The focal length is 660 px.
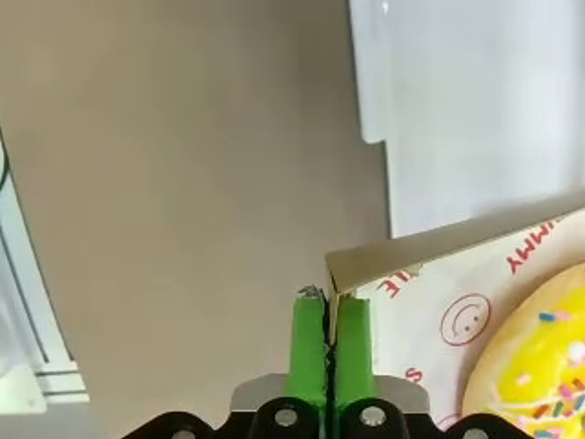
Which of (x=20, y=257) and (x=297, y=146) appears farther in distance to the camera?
(x=20, y=257)

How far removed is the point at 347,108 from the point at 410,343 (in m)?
0.28

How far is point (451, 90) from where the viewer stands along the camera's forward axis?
42.1 cm

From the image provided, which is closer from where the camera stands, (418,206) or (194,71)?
(194,71)

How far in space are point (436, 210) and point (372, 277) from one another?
0.32 meters

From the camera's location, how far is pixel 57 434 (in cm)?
164.7

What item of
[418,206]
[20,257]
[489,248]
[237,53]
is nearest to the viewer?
[489,248]

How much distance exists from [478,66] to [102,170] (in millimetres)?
261

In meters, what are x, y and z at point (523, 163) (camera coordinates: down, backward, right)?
(-0.038, -0.449, 0.164)

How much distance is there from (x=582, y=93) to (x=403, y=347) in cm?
33.2

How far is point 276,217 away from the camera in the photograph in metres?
0.46

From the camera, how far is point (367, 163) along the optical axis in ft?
1.46

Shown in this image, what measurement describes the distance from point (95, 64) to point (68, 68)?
0.73 inches

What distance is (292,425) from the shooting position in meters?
0.10

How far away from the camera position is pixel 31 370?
687 mm

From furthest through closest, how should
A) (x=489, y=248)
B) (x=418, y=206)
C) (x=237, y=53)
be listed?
(x=418, y=206)
(x=237, y=53)
(x=489, y=248)

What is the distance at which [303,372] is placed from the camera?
0.12 meters

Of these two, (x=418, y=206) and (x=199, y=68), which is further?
(x=418, y=206)

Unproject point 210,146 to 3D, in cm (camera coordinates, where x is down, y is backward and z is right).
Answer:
(-4.8, -43.2, -5.4)

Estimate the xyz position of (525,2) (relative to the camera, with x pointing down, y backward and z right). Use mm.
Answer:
(-139, -395, 152)

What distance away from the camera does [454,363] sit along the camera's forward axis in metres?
0.18

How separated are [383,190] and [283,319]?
0.418ft

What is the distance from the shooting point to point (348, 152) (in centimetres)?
44.0
